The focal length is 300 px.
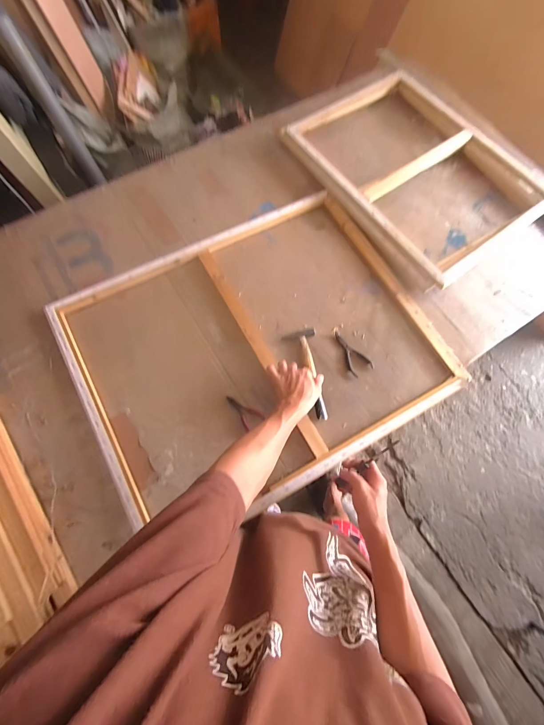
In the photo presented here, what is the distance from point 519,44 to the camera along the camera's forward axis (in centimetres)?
151.2

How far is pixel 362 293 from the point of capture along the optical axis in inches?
29.44

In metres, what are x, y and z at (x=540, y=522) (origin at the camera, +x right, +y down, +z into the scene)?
(1.184, 0.705, 1.324)

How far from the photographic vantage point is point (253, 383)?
0.662 meters

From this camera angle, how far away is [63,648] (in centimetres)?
17.4

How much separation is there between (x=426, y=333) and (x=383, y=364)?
0.417 ft

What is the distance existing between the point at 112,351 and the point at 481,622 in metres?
1.693

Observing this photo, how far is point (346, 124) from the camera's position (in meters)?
0.920

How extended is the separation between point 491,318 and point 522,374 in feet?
3.680

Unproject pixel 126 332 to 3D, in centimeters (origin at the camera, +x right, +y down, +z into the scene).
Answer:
(-32.2, -6.5, 66.5)

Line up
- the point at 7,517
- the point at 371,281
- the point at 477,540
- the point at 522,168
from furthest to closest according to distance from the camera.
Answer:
the point at 477,540 → the point at 522,168 → the point at 371,281 → the point at 7,517

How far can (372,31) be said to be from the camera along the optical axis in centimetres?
166.0

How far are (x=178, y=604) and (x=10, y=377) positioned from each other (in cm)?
66.4

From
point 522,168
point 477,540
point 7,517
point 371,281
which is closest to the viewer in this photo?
point 7,517

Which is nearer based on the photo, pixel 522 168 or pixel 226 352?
pixel 226 352

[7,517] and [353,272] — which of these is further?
[353,272]

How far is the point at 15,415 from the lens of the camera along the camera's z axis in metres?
0.616

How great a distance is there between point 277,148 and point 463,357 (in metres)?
0.765

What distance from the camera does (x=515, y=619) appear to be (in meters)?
1.215

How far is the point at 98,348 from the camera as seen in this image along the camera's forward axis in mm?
660

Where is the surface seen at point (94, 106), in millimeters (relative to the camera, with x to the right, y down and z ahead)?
(-698, -1008, 1183)

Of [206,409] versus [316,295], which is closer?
[206,409]

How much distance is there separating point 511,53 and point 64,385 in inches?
99.08
